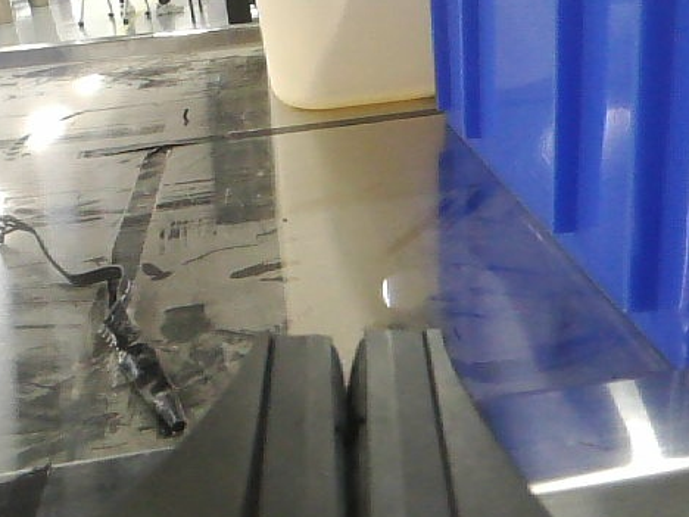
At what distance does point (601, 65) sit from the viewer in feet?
0.822

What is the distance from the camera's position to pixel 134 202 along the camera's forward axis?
0.425 meters

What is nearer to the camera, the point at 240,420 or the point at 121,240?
the point at 240,420

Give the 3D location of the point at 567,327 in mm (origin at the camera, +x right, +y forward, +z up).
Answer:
(84, 278, -26)

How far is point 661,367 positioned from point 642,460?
0.050 meters

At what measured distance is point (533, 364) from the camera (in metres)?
0.261

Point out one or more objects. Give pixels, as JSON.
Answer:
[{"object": "black cable scrap", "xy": [130, 340]}]

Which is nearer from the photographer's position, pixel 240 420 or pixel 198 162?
pixel 240 420

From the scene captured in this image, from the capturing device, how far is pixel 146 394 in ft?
0.863

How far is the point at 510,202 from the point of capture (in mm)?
382

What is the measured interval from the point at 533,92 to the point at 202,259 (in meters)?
0.174

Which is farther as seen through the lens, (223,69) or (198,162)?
(223,69)

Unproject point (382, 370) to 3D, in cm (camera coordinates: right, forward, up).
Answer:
(0.5, 10.1, -1.5)

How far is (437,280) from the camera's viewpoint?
317mm

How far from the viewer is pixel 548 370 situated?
0.842ft

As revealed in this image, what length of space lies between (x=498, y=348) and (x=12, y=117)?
0.526 meters

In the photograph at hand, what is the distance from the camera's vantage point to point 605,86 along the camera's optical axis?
9.85 inches
